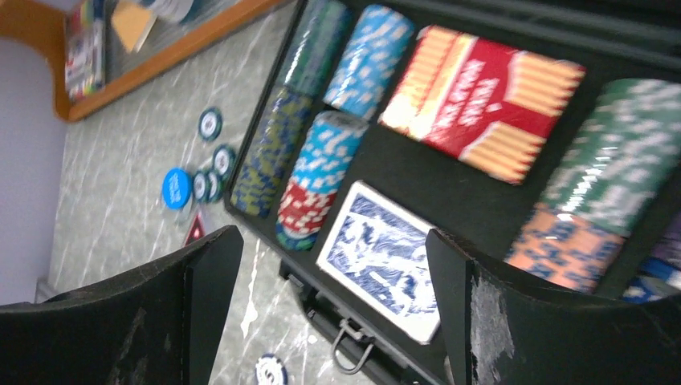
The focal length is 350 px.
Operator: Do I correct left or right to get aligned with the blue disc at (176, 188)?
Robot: left
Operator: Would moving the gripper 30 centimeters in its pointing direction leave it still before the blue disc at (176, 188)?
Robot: no
